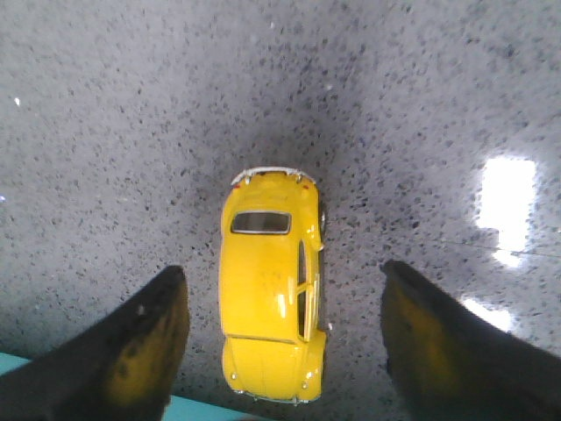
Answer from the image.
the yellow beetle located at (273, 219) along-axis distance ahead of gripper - 6.3 cm
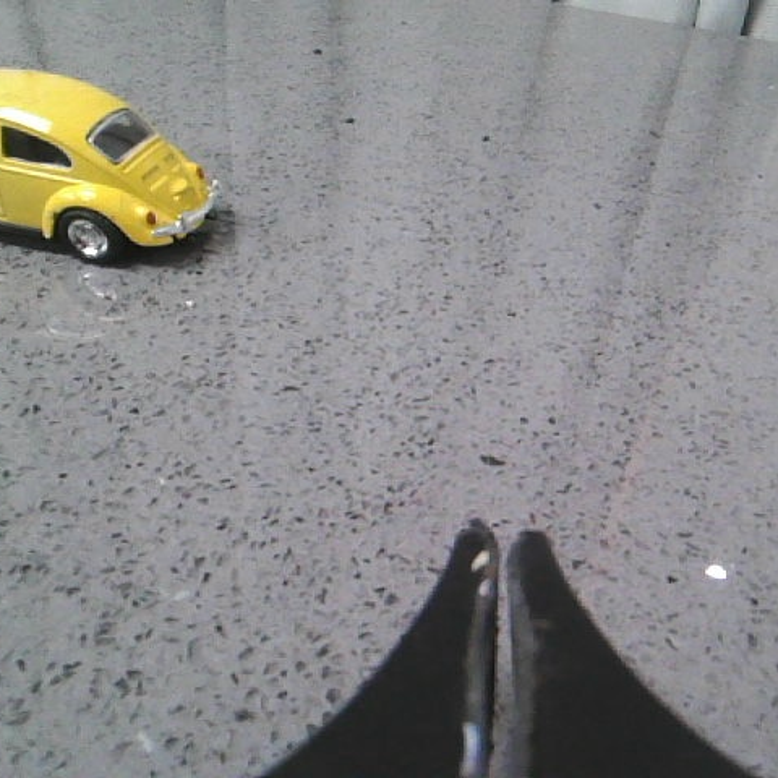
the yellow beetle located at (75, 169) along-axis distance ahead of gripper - 14.9 cm
